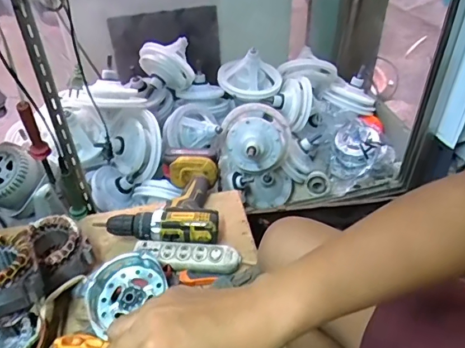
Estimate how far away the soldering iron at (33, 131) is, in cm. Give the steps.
Edges: (17, 103), (55, 185)
True span parallel to the image plane ≈ 14.6 cm
Span in the image = √((55 − 17)² + (185 − 103)²) = 90 px
Focal length ≈ 430 px
Distance = focal length × true span ÷ span in the image = 430 × 14.6 ÷ 90 = 69.8 cm
